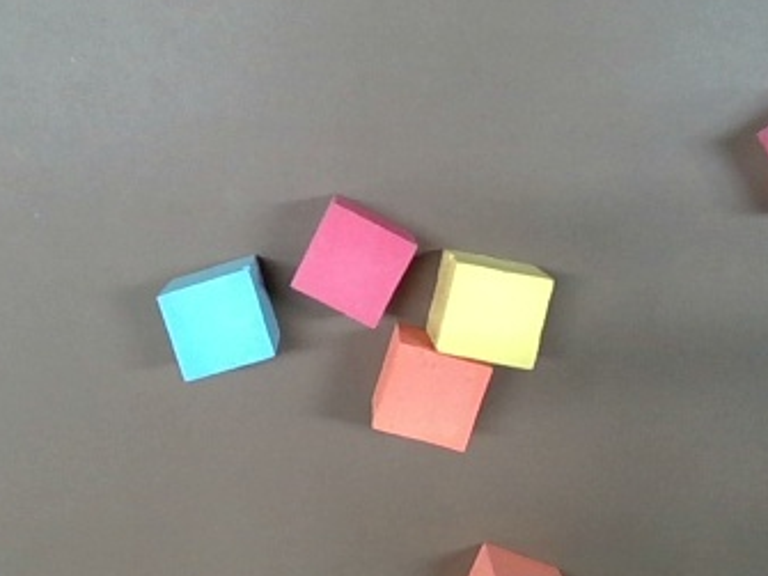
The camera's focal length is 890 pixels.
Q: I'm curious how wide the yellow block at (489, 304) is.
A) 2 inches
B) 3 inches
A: B
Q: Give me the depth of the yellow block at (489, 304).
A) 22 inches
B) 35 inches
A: A
